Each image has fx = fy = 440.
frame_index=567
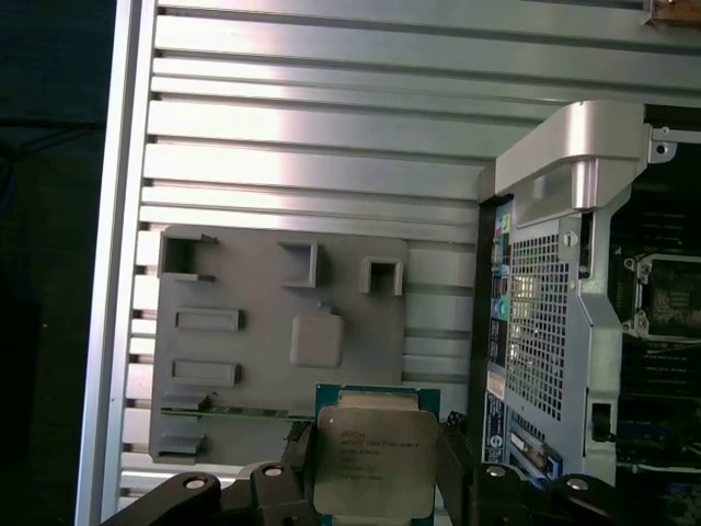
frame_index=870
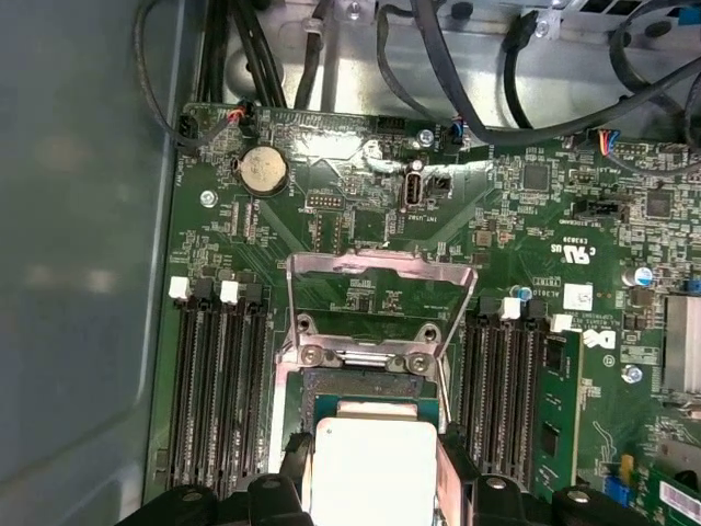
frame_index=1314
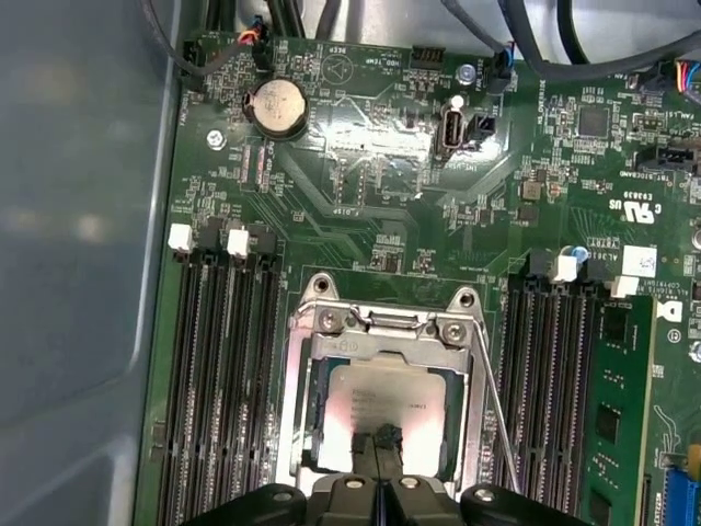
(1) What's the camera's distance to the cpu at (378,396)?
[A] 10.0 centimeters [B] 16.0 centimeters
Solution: B
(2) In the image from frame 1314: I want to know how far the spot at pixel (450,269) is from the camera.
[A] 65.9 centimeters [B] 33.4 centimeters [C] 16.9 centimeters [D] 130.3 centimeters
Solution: C
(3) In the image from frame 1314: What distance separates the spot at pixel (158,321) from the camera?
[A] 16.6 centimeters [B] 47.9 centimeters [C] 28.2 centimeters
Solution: A
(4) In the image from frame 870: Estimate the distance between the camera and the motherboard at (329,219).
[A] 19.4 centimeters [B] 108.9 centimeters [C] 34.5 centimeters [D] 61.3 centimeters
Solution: A
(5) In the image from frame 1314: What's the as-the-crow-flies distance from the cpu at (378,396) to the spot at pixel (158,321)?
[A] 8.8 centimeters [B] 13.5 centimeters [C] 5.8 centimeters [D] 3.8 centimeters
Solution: A
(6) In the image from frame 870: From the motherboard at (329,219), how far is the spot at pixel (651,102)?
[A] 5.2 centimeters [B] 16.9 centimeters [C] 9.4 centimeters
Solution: B
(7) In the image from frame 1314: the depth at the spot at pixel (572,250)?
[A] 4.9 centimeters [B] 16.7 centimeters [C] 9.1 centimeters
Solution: B
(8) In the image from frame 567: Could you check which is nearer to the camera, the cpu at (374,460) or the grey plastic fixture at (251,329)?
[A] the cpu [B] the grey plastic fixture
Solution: A
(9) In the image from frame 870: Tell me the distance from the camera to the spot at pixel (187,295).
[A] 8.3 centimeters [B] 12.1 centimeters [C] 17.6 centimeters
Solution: C
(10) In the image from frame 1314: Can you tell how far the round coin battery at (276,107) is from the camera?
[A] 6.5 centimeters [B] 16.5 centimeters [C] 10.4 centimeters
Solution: B
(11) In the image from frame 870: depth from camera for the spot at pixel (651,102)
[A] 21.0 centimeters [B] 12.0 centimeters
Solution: A
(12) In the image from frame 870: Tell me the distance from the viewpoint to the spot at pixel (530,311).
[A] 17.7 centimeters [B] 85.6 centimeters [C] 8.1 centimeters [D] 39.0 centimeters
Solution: A
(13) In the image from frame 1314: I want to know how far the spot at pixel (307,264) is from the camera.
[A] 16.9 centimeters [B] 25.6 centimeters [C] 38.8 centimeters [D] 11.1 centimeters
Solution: A
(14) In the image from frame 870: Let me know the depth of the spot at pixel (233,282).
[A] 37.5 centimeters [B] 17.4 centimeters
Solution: B
